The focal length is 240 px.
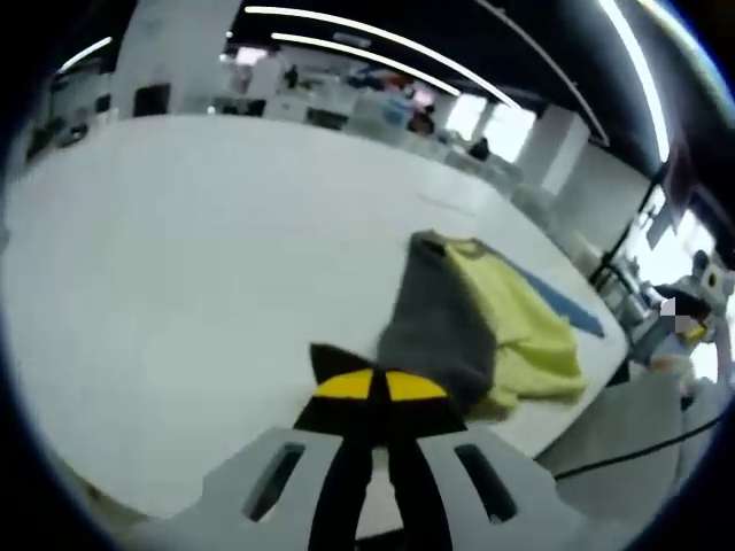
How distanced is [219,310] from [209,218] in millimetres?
158

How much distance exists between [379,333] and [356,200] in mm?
290

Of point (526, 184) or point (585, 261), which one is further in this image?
point (526, 184)

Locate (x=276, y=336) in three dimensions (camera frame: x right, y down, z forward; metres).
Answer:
(-0.087, 0.059, 0.192)

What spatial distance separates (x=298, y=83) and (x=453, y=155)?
473.6 centimetres

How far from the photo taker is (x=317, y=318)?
0.734 ft

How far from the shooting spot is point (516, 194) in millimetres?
3085

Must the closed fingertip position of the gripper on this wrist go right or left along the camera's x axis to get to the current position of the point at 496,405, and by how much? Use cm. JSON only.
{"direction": "right", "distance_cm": 11.7}

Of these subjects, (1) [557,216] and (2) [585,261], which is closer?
(2) [585,261]

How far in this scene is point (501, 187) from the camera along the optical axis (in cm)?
242.8

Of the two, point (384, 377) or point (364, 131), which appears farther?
point (364, 131)

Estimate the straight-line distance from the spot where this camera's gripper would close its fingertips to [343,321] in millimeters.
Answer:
111

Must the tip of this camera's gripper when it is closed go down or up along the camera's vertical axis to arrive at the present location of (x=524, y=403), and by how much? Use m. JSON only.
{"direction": "down", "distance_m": 0.108}

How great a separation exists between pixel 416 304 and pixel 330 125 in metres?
2.515

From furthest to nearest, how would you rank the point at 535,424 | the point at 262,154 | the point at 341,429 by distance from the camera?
the point at 262,154
the point at 535,424
the point at 341,429

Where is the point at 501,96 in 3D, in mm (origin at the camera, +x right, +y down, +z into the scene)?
(2878, -3989, 4084)

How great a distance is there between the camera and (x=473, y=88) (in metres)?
4.622

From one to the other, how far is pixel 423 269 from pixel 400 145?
227.0cm

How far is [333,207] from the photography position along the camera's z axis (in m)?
0.399

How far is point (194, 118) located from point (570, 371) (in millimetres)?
1306

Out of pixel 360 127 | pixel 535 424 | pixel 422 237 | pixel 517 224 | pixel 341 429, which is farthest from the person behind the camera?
pixel 360 127

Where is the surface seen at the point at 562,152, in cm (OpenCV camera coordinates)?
(319.3, -201.7, 295.4)

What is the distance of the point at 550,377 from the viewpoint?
239mm

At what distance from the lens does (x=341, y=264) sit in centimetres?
29.6

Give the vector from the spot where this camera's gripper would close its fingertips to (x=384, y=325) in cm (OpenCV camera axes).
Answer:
(1.0, 0.7, 12.1)

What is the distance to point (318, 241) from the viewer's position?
1.027 ft

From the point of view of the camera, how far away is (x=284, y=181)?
41.4 cm
